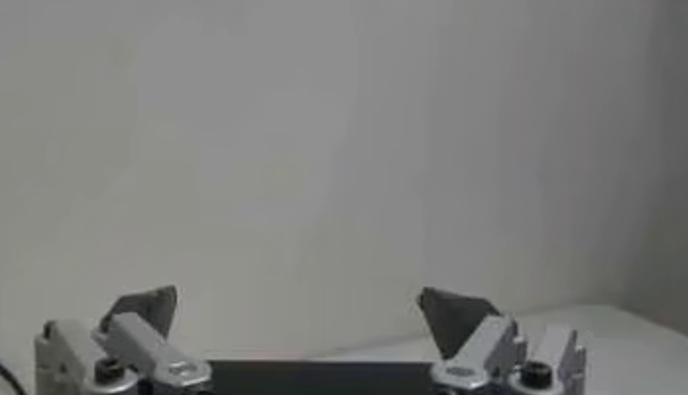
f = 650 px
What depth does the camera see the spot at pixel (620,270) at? Roughly 0.742 metres
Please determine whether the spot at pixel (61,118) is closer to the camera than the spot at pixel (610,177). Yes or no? Yes
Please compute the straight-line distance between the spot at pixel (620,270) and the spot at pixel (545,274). Roughly 0.084 metres
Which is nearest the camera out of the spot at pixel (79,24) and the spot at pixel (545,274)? The spot at pixel (79,24)
